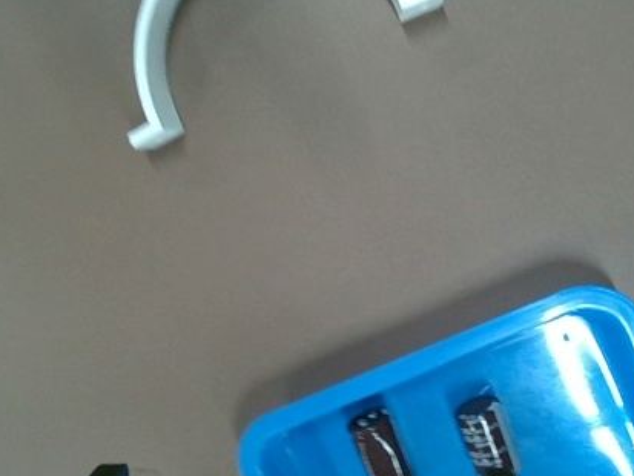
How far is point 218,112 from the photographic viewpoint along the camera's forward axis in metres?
0.38

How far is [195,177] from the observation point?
1.263ft

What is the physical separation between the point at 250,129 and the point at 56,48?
13.5 cm

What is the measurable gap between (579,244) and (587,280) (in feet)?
0.07

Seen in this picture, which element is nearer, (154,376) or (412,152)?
(412,152)

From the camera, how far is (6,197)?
16.08 inches

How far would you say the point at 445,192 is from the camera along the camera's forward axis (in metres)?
0.36

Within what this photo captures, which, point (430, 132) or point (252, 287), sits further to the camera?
point (252, 287)

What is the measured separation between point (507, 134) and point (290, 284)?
0.16 meters

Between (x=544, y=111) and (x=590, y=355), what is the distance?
15.2cm

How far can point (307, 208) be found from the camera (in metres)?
0.38

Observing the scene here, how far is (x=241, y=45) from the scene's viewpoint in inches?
14.52

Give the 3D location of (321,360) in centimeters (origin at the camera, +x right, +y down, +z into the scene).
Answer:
(0.3, 8.1, 38.9)

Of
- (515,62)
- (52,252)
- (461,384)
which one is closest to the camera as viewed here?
(515,62)

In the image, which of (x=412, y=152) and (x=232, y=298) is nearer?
(x=412, y=152)

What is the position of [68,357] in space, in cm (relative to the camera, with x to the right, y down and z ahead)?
(-17.4, 8.4, 41.9)

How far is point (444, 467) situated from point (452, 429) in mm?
28

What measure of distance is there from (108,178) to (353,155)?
161 millimetres

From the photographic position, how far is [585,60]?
1.111 ft

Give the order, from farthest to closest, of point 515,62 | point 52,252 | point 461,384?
point 52,252 > point 461,384 > point 515,62

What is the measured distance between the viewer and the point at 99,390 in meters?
0.42

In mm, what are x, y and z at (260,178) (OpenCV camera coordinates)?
(-35, -37, 378)

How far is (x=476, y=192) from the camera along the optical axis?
0.36m
